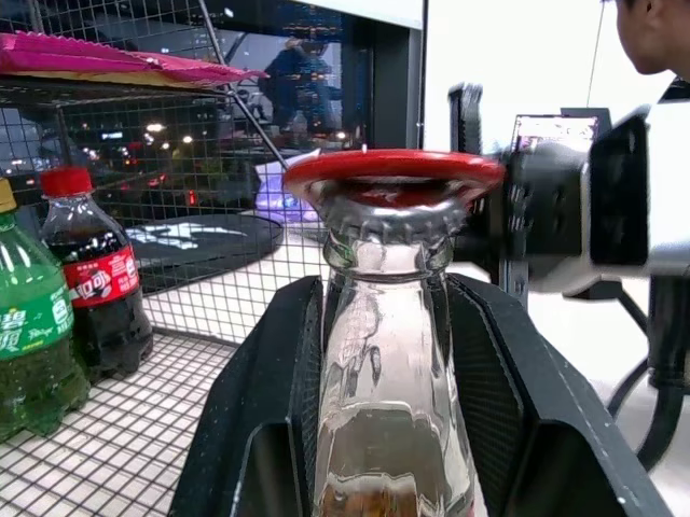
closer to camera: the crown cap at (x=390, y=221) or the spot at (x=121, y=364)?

the crown cap at (x=390, y=221)

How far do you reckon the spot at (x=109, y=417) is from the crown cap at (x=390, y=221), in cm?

around 29.6 centimeters

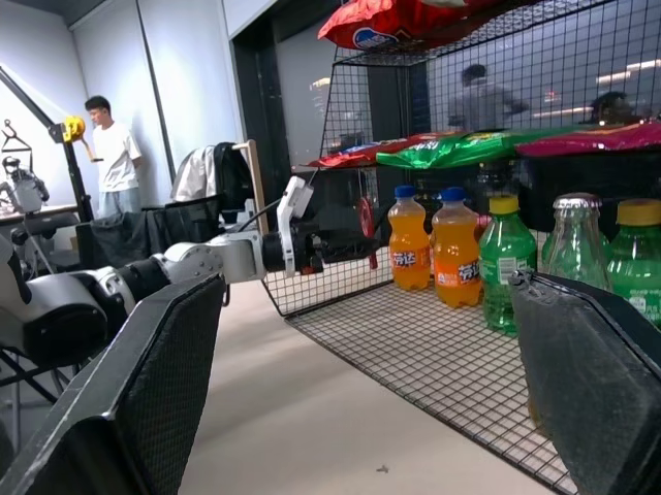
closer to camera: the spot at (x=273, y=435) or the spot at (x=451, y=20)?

the spot at (x=273, y=435)

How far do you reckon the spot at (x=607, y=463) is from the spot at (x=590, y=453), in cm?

around 0.4 centimeters

